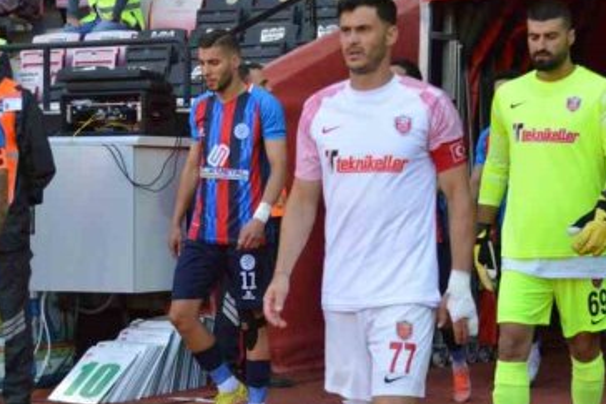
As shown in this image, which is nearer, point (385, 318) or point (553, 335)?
point (385, 318)

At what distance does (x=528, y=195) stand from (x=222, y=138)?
2.49 m

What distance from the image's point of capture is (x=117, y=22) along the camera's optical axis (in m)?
15.2

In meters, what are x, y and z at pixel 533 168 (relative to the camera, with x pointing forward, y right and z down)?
(6.90, 0.95, -0.14)

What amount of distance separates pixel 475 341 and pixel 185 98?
2.82 meters

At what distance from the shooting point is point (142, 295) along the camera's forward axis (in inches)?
438

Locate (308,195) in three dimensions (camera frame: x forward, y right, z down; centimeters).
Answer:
(601, 2, -2)

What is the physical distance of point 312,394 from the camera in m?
9.98

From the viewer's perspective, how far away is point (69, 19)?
54.0 ft

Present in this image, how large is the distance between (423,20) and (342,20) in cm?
499

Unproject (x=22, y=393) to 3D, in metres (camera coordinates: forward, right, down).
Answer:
(9.12, -1.50, 1.02)

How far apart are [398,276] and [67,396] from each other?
4.73 metres

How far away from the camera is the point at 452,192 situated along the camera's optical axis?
5805 mm

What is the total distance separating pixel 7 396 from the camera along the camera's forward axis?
9.10m

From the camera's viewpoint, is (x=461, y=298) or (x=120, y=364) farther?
(x=120, y=364)

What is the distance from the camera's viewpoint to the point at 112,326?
11255 mm

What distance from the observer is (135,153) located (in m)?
10.6

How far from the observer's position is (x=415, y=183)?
5.68 m

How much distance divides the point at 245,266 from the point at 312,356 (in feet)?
6.82

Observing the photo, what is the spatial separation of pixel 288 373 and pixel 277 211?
49.4 inches
